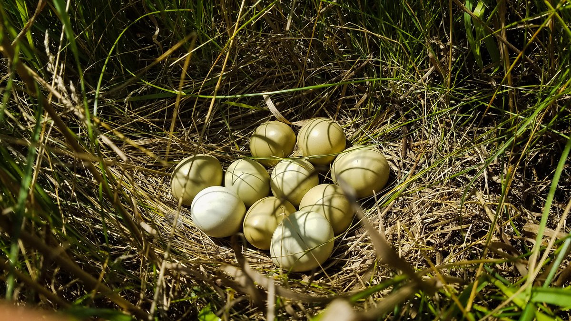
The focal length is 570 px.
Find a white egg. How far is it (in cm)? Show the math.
Location: (302, 241)
Endpoints: (273, 262), (328, 221)
Apparent size = √((328 − 273)² + (262 − 221)²) = 69 px
Actual size ≈ 4.4 cm
Distance = focal length × actual size ÷ apparent size = 570 × 4.4 ÷ 69 = 36.3 cm
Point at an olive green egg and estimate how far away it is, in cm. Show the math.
Location: (361, 170)
Endpoints: (333, 161), (388, 178)
Apparent size = √((388 − 333)² + (178 − 161)²) = 58 px
Actual size ≈ 4.0 cm
Distance = focal length × actual size ÷ apparent size = 570 × 4.0 ÷ 58 = 39.3 cm
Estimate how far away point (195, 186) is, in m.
0.409
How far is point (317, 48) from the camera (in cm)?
45.5
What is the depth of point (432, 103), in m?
0.413
